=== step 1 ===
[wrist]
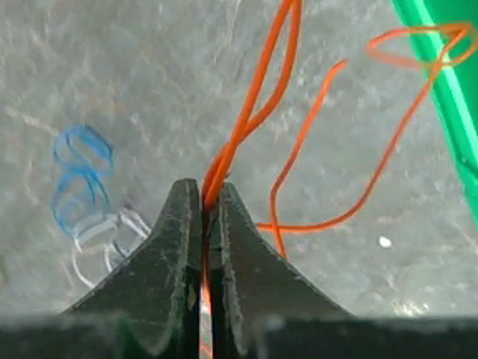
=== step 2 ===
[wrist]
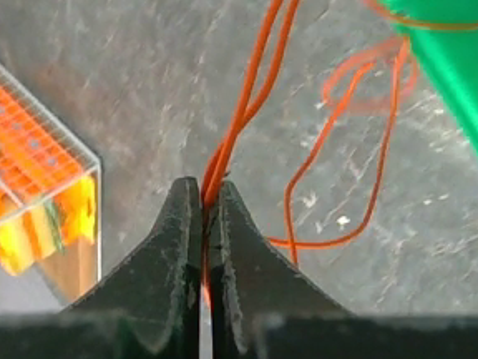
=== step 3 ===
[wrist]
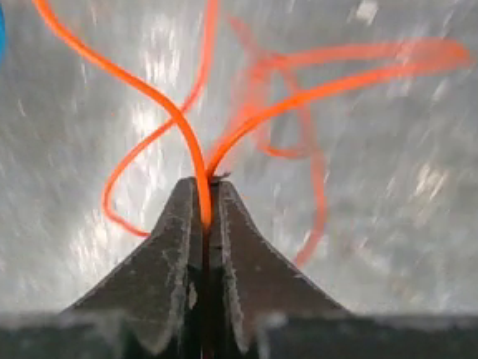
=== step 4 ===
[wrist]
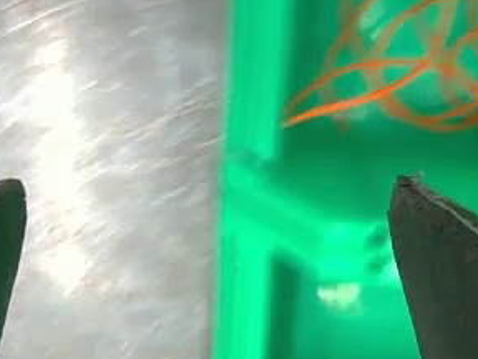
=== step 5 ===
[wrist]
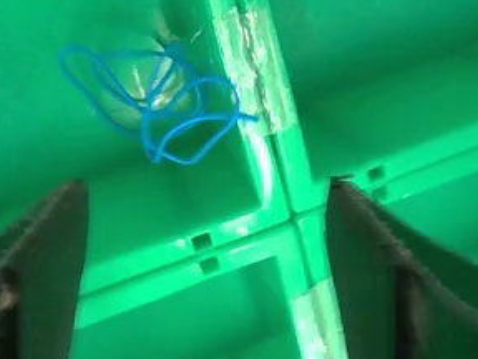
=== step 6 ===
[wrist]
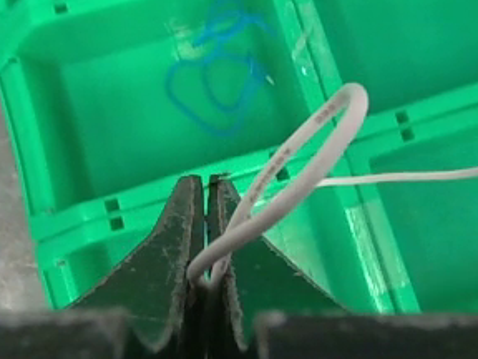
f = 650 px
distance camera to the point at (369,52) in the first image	35 centimeters.
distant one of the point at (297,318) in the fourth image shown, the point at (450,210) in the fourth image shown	The point at (297,318) in the fourth image shown.
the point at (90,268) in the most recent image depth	38 centimeters.
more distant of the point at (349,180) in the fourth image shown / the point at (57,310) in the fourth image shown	The point at (57,310) in the fourth image shown.
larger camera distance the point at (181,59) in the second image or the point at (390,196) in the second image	The point at (181,59) in the second image.
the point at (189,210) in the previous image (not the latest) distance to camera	25 centimeters.
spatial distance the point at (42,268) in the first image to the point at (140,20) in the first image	36 centimeters.
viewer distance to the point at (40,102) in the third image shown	31 centimeters.
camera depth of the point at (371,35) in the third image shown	27 centimeters.
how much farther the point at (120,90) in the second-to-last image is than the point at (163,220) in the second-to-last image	4 centimeters.
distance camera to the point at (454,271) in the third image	29 centimeters.
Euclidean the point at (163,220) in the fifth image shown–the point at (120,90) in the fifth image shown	7 centimeters.
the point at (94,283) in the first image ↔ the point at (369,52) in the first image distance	40 centimeters.
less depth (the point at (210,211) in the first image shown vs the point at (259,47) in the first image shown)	The point at (210,211) in the first image shown.
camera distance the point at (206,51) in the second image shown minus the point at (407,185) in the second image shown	6 centimeters.
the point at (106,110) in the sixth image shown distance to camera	42 centimeters.
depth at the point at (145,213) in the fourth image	31 centimeters.
